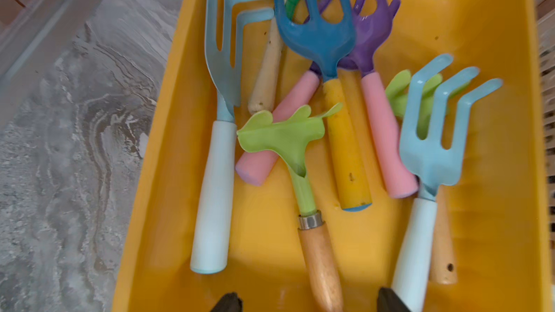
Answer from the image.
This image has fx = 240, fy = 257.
Prompt: If the gripper were directly over the green-headed rake at (319, 271) but should be over the light-blue rake at (432, 155), which way should it shift to correct the error, left or right?
Response: Right.

Prompt: Does moving the light-blue rake at (432, 155) a short way to the right in the image take it farther from the green-headed rake at (319, 271)?
Response: Yes.

